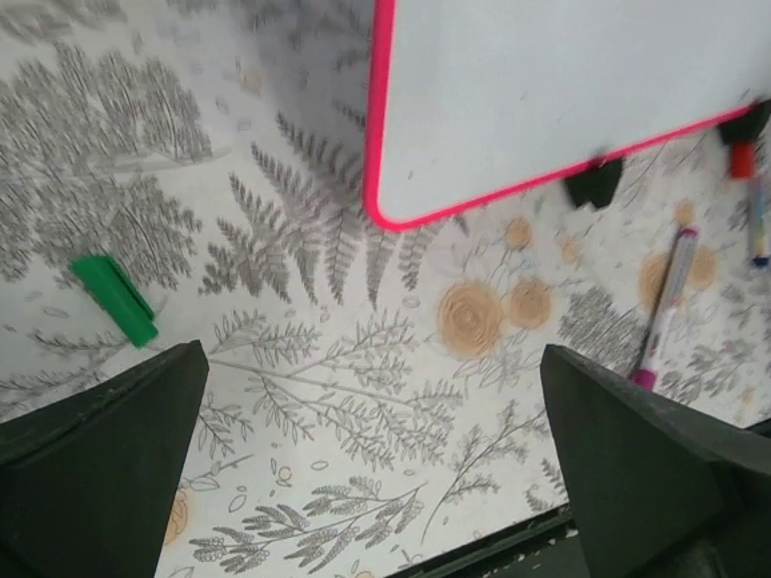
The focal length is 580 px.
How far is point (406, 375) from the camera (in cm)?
28.6
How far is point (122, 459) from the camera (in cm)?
10.1
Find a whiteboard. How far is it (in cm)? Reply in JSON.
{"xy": [554, 62], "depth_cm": 24.4}
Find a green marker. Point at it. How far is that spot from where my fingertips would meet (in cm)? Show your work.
Where the fingertips would meet: at (370, 357), depth ≈ 14.9 cm
Green marker: at (111, 289), depth ≈ 22.4 cm
Forward = object depth - fingertip depth = 22.4 - 14.9 = 7.5 cm
Right of the fingertips ≈ -10.3 cm
Down from the fingertips ≈ -1.7 cm
Total distance = √(forward² + right² + down²) = √(7.5² + (-10.3)² + (-1.7)²) = 12.9 cm
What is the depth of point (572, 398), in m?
0.127
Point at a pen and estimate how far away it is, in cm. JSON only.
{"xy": [652, 351], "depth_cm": 34.9}
